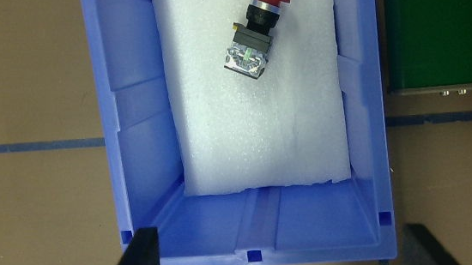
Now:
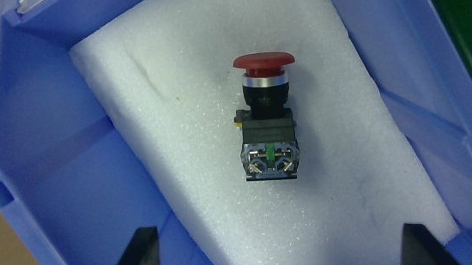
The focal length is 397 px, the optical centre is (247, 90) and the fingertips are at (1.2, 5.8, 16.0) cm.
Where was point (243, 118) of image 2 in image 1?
[240, 25]
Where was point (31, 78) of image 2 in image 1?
out of view
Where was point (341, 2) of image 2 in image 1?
out of view
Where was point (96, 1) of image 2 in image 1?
out of view
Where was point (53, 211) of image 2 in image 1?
[105, 11]
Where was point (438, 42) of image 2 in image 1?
[369, 3]
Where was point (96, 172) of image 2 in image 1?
[132, 15]
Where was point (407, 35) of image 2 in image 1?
out of view
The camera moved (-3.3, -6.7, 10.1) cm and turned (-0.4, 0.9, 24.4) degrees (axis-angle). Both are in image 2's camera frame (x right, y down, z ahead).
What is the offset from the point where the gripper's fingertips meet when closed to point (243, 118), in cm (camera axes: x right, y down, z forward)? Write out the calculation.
Same point in image 1: (240, 25)
Lens distortion: small
Without the rotation = (240, 25) rotated by (0.4, -0.9, -24.4) degrees = (207, 32)
Shift in y = 32 - 118 = -86 px
Pixels from centre = 32 - 90 = -58 px
Depth = (focal length * move down - pixels from centre * move ahead) / shift = (397 * (-6.7) - (-58) * 10.1) / (-86) = (-2659.9 - (-585.8)) / (-86) = -2074.1 / (-86) = 24.1 cm
Right of the camera = (x - centre x) * depth / focal length = (243 - 247) * 24.1 / 397 = -0.2 cm
Down from the camera = (y - centre y) * depth / focal length = (118 - 90) * 24.1 / 397 = 1.7 cm
From the fingertips = (right, down, depth) - fingertips = (-0.2, 1.7, 24.1) - (1.2, 5.8, 16.0) = (-1.4, -4.1, 8.1) cm
Would the fingertips close on that exact spot? no
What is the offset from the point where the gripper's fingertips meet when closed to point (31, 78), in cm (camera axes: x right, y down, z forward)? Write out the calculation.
Same point in image 1: out of view, so can't triangulate
Estimated depth ~ 22.8 cm
Right of the camera = (x - centre x) * depth / focal length = (31 - 247) * 22.8 / 397 = -12.4 cm
Down from the camera = (y - centre y) * depth / focal length = (78 - 90) * 22.8 / 397 = -0.7 cm
From the fingertips = (right, down, depth) - fingertips = (-12.4, -0.7, 22.8) - (1.2, 5.8, 16.0) = (-13.6, -6.5, 6.8) cm
Would the fingertips close on that exact spot? no
